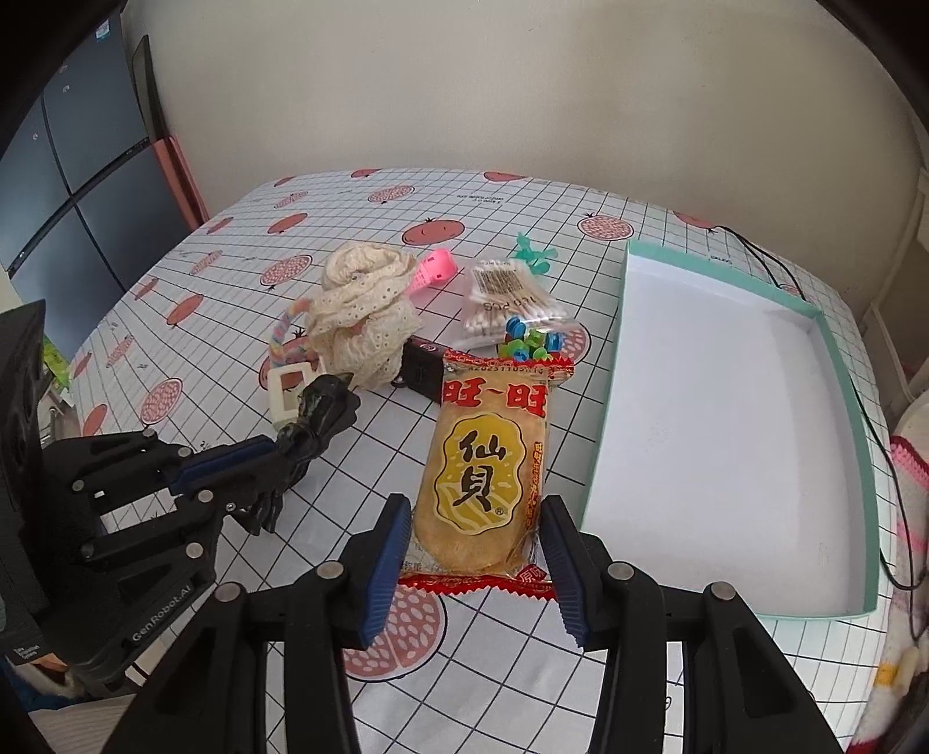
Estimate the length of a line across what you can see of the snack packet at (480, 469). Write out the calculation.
True size ≈ 3.8 cm
Edge pixels: (428, 459), (541, 482)
Size in the image = √((541 - 428)² + (482 - 459)²) = 115 px
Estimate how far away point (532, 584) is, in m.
0.100
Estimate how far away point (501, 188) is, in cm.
43.9
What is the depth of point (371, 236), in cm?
38.4
